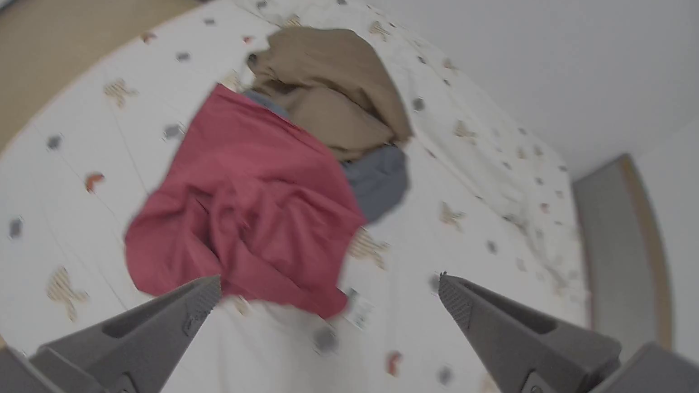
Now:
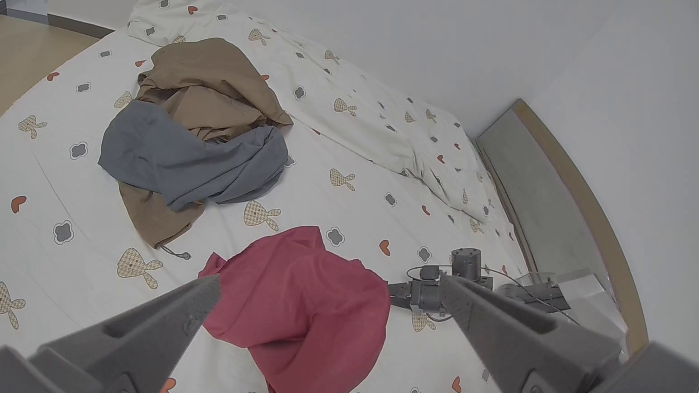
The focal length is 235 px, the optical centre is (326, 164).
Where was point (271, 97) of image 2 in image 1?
[402, 113]
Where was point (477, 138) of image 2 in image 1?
[575, 184]
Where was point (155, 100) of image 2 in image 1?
[271, 93]
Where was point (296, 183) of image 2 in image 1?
[407, 214]
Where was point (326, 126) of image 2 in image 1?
[442, 149]
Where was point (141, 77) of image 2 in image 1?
[252, 57]
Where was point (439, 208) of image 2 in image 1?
[531, 264]
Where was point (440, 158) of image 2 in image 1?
[543, 207]
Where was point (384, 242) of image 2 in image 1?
hidden
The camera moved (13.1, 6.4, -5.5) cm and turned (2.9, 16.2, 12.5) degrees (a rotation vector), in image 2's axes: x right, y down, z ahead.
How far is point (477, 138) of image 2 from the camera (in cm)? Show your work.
In image 1: (575, 184)
Lens distortion: too large to triangulate
Depth by eye ~ 144.3 cm
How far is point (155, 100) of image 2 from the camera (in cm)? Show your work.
In image 1: (271, 93)
Lens distortion: too large to triangulate
Depth by eye ~ 42.0 cm
